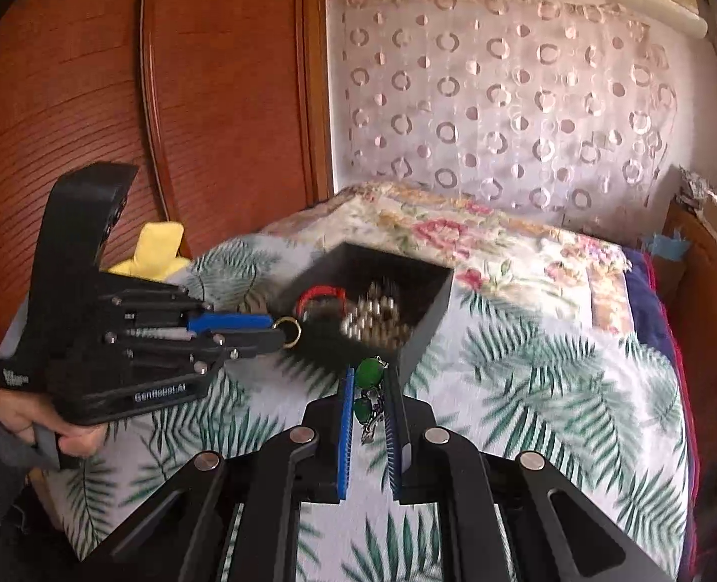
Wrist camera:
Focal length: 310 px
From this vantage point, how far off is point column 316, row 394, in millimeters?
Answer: 245 millimeters
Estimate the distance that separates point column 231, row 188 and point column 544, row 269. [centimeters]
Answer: 112.8 centimeters
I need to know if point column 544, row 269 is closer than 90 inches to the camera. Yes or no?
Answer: yes
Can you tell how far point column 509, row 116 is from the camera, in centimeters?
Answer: 151.1 centimeters
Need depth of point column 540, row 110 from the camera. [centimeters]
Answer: 138.0 centimeters
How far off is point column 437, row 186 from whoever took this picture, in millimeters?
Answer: 2029 millimeters
